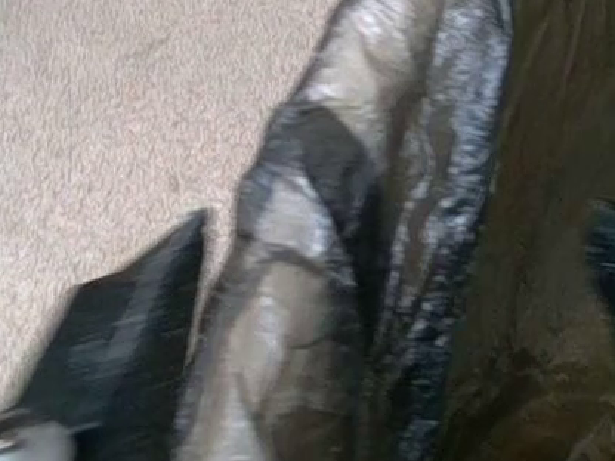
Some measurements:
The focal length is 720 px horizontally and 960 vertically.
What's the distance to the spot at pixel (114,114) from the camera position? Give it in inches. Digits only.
15.2

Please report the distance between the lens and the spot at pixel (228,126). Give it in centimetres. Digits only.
37.8

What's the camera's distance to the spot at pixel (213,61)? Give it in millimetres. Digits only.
391

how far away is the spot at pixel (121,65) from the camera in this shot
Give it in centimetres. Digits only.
39.5

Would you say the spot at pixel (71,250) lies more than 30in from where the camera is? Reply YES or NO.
NO.

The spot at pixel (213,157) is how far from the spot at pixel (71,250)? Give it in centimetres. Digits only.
7.7

